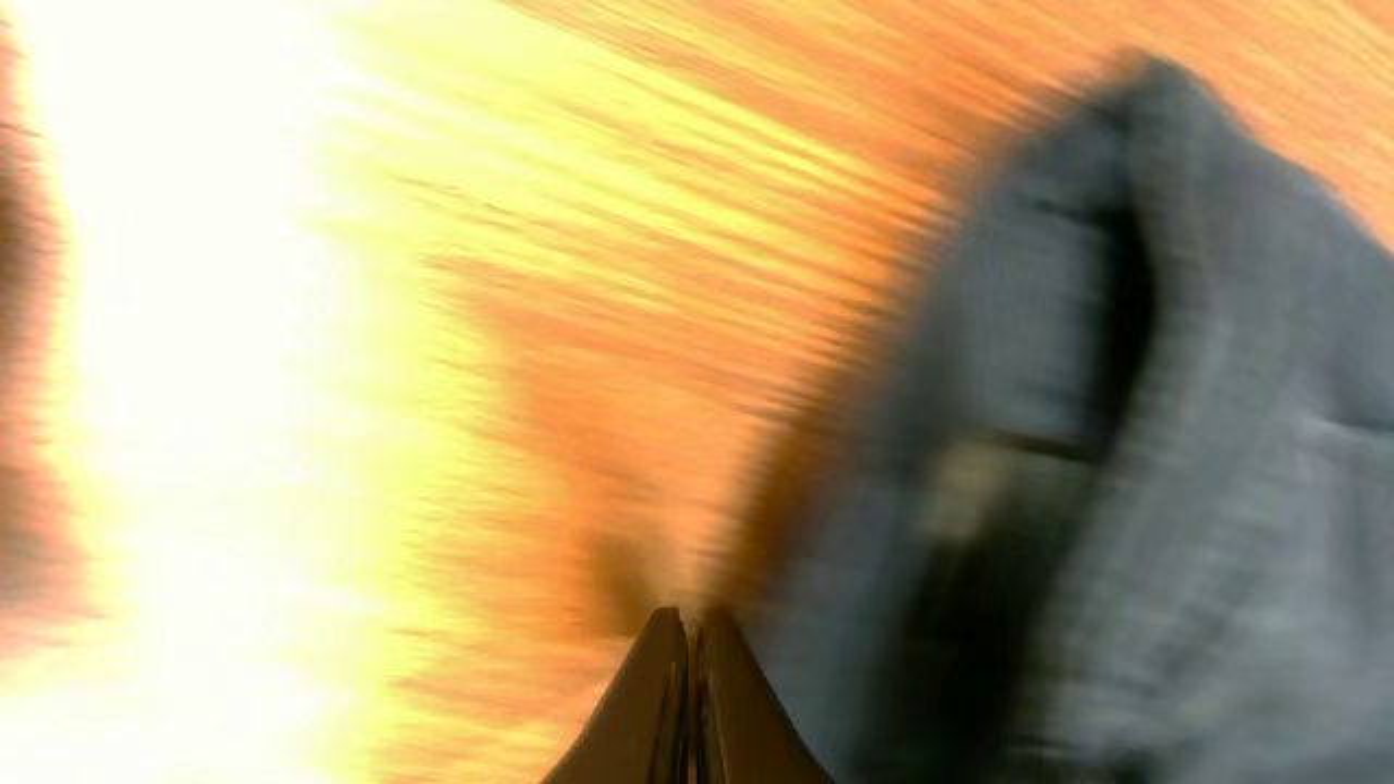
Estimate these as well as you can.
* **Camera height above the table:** 4 inches.
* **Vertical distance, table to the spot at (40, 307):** 0 inches.
